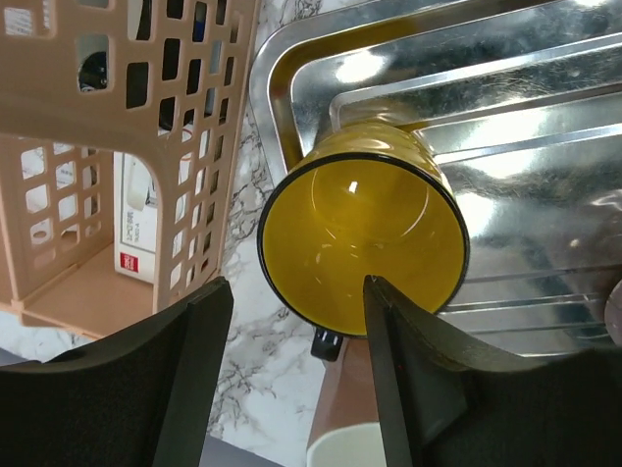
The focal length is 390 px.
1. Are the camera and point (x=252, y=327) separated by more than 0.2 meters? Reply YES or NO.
YES
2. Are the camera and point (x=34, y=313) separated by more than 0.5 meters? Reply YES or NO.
NO
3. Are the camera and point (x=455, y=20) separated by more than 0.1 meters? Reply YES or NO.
YES
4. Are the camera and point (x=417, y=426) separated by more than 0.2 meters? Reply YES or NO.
NO
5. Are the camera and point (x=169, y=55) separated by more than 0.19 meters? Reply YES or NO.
NO
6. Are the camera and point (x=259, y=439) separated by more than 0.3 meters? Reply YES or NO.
YES
